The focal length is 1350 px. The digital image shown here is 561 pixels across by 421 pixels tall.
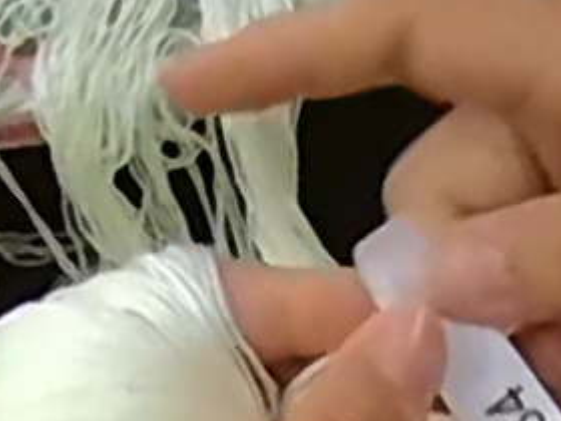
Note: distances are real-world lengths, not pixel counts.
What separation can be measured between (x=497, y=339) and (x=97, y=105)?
219 mm

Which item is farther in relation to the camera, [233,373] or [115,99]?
[115,99]

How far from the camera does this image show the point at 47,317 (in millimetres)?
222

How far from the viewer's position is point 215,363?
0.22 m

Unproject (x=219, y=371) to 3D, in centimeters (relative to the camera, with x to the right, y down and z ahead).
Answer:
(-1.0, 2.7, 22.4)

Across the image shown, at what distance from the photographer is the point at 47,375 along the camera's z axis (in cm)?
21.2

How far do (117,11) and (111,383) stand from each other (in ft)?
0.78

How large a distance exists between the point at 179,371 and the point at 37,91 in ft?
0.72

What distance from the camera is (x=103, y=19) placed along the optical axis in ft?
1.40

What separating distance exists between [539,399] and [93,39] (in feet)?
0.77

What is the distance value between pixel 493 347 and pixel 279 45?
0.06 m

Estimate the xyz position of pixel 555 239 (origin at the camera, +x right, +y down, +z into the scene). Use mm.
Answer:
(45, 5, 218)

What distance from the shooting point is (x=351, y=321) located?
0.23m

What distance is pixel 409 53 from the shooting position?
0.765 feet

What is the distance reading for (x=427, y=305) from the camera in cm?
22.8

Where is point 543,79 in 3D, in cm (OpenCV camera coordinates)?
(4.4, -2.2, 22.5)

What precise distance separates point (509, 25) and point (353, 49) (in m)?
0.03

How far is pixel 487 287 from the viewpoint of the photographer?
22.5 cm

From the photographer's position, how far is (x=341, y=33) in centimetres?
23.3
